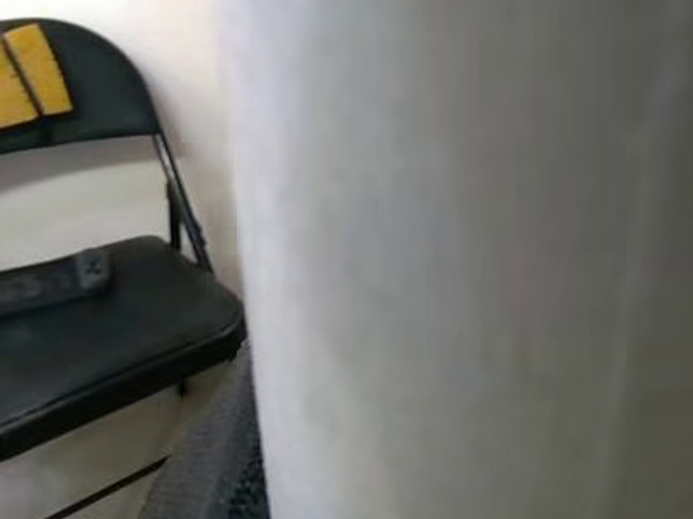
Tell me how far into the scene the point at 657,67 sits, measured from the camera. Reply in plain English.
The estimated depth of the point at 657,67 from the camera is 45mm.
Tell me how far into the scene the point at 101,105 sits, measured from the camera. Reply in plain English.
The estimated depth of the point at 101,105 from the camera is 973mm.
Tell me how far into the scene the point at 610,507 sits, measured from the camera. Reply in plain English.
The estimated depth of the point at 610,507 from the camera is 58mm.
